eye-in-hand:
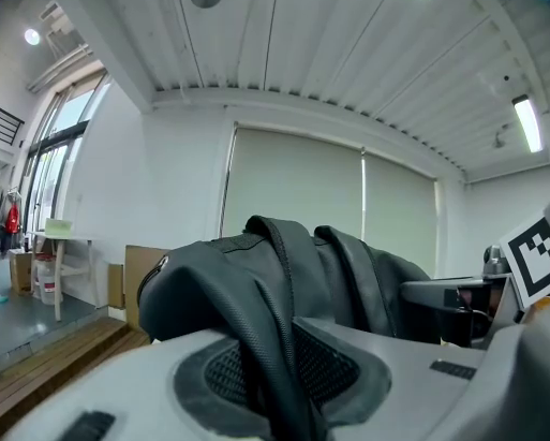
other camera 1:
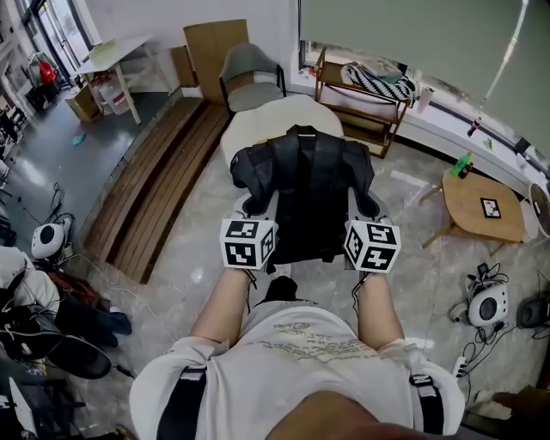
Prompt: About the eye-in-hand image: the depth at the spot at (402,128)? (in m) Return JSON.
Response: {"estimate_m": 1.84}

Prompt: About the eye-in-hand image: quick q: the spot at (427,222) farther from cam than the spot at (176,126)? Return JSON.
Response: {"estimate": true}

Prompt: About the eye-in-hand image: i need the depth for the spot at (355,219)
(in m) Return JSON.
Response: {"estimate_m": 1.94}

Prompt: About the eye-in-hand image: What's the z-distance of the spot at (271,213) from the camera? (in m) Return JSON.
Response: {"estimate_m": 1.83}

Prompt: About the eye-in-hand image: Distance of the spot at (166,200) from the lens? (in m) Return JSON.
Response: {"estimate_m": 1.53}

